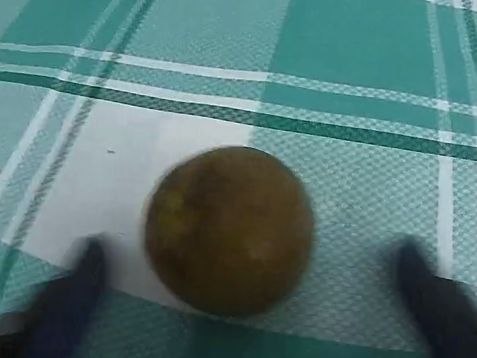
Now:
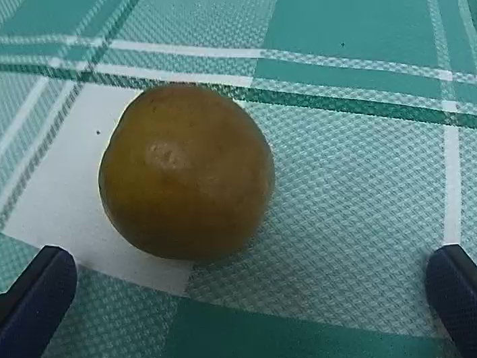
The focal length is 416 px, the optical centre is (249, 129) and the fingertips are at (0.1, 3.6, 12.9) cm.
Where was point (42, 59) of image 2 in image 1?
[50, 71]
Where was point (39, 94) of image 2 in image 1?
[49, 108]
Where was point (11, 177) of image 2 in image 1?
[25, 193]
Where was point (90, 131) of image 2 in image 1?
[102, 149]
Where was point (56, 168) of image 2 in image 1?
[70, 186]
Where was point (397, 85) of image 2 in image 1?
[397, 114]
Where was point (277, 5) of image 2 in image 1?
[283, 26]
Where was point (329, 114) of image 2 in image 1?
[332, 142]
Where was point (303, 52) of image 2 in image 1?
[308, 78]
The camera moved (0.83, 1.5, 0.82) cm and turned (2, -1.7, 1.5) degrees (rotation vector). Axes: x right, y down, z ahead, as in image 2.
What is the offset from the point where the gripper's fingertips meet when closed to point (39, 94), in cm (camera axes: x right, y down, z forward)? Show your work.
Match in image 1: (49, 108)
Lens distortion: noticeable, but triangulation still works here
Corrected for the turn = (49, 108) rotated by (-2, 1.7, -1.5) degrees = (64, 128)
Shift in y = 128 − 94 = 34 px
Pixels from centre = 128 − 129 = -1 px
Depth = (focal length × move down − pixels from centre × move ahead) ÷ shift = (416 × 1.5 − (-1) × 0.82) ÷ 34 = (624 − (-0.82)) ÷ 34 = 624.82 ÷ 34 = 18.4 cm
Right of the camera ≈ -10.2 cm
Down from the camera ≈ -1.7 cm
From the fingertips = (right, down, depth) − fingertips = (-10.2, -1.7, 18.4) − (0.1, 3.6, 12.9) = (-10.3, -5.3, 5.5) cm
Is that point where the fingertips would close? no
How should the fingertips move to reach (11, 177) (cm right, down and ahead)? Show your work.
Match in image 1: (25, 193)
Lens distortion: too large to triangulate
Depth ≈ 14.6 cm
Right of the camera ≈ -9.5 cm
Down from the camera ≈ 1.9 cm
From the fingertips = (right, down, depth) − fingertips = (-9.5, 1.9, 14.6) − (0.1, 3.6, 12.9) = (-9.6, -1.7, 1.7) cm
Is that point where the fingertips would close? no
